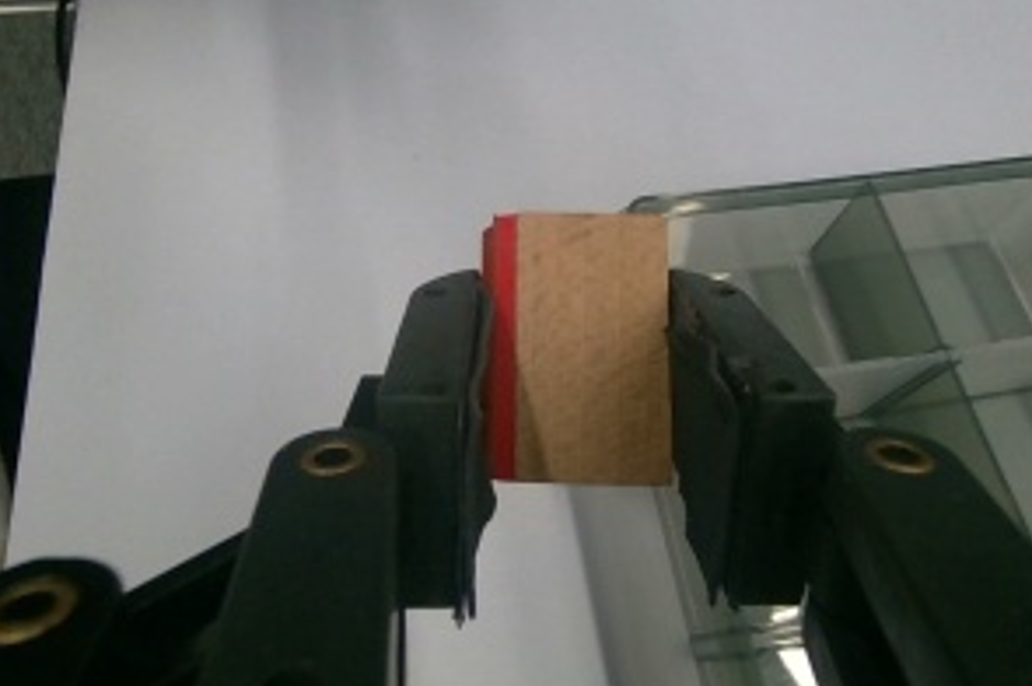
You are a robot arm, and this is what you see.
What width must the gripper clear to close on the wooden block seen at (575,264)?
Roughly 1.9 cm.
